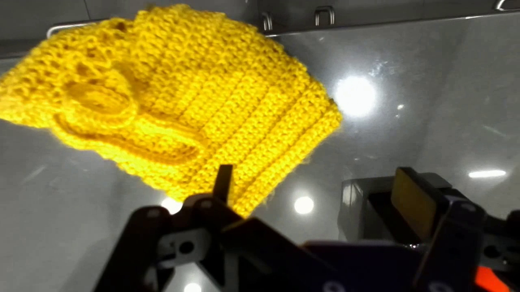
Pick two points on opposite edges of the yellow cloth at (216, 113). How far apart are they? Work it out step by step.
Physical size ≈ 21.5 cm
Edge pixels: (50, 37), (308, 156)
Size in pixels = √((308 − 50)² + (156 − 37)²) = 284 px
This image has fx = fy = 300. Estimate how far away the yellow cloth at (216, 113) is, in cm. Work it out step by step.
Distance from the camera = focal length × physical size ÷ size in pixels = 300 × 21.5 ÷ 284 = 22.7 cm
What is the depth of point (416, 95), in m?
0.274
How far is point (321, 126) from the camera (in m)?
0.247
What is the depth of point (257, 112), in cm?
25.0
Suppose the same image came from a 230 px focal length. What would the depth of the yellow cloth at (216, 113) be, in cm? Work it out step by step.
Distance from the camera = focal length × physical size ÷ size in pixels = 230 × 21.5 ÷ 284 = 17.4 cm
